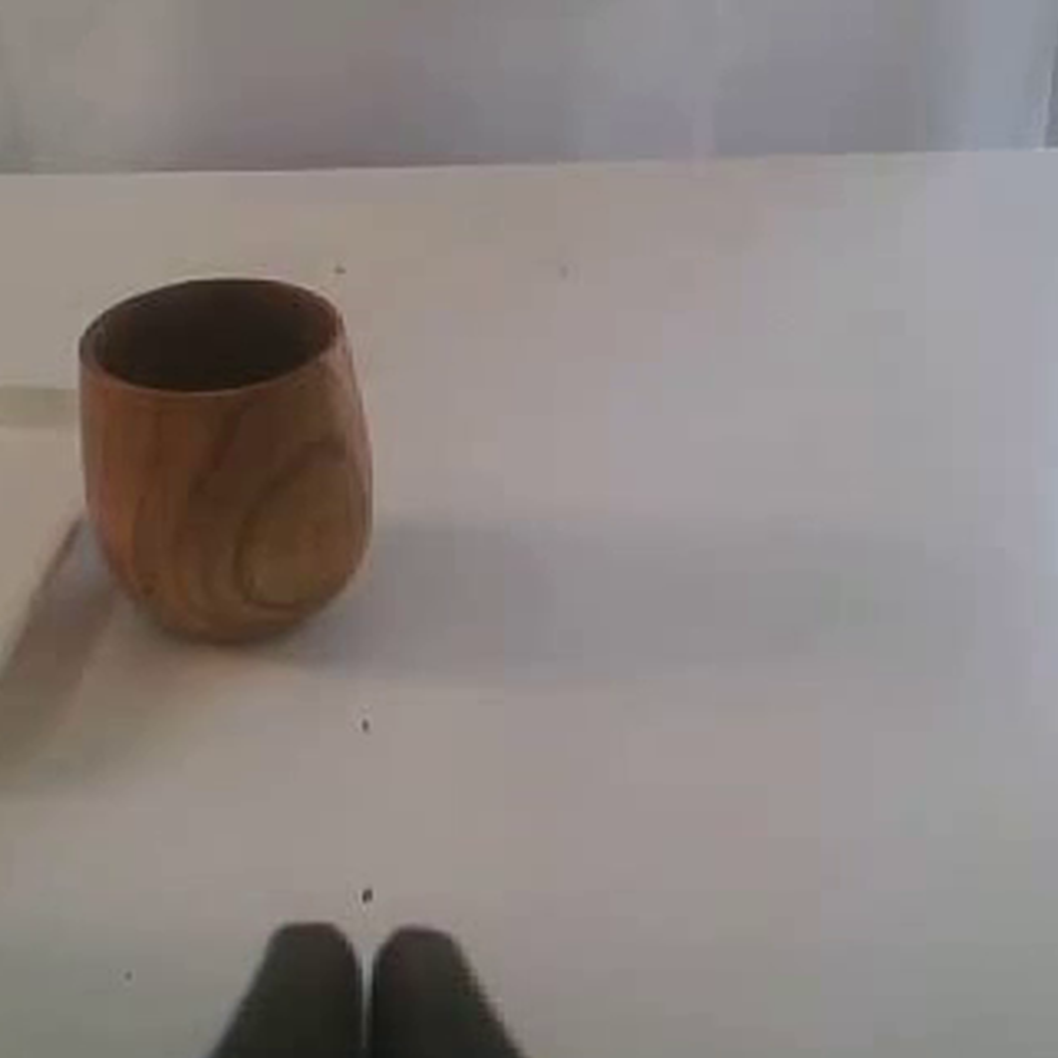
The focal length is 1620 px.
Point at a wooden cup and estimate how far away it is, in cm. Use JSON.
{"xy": [229, 456], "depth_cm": 38.9}
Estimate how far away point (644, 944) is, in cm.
33.5
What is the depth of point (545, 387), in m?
0.551
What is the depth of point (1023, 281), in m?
0.597
